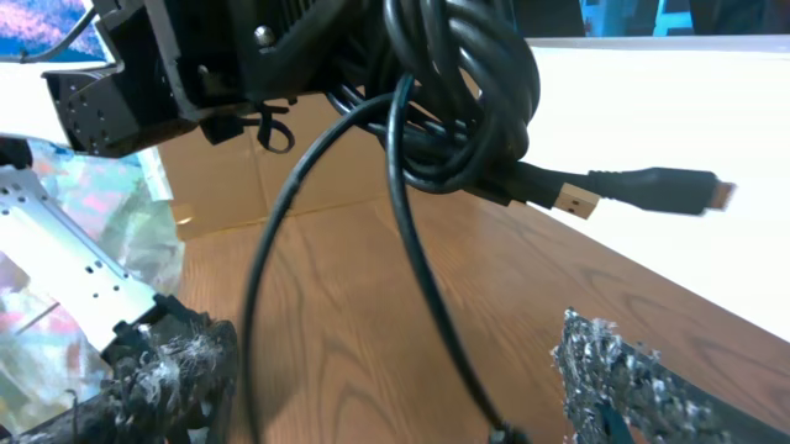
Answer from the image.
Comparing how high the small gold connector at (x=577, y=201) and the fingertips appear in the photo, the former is higher.
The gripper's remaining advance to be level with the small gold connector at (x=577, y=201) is 5 centimetres.
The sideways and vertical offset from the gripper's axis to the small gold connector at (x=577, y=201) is 6 centimetres right and 2 centimetres up.
